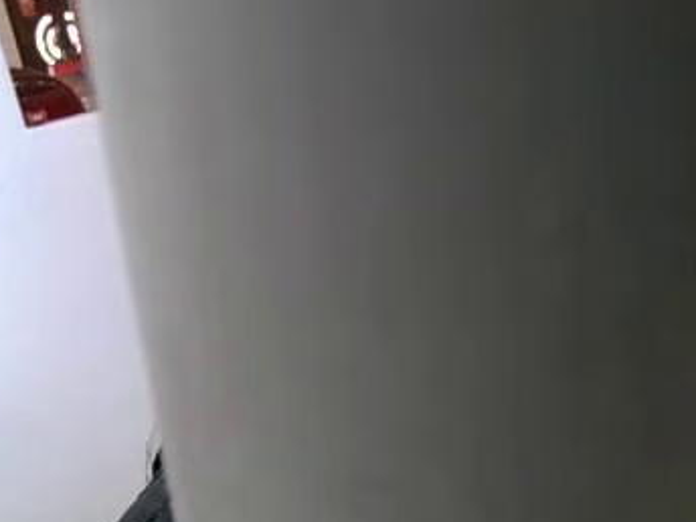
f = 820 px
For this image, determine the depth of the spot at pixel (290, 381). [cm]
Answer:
5 cm
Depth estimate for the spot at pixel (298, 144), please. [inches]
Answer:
2 in
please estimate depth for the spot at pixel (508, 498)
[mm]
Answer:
48 mm
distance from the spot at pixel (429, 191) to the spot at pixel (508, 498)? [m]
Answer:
0.02 m
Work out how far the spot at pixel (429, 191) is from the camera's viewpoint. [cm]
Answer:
4 cm
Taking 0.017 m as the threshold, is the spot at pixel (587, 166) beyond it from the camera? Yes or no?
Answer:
Yes
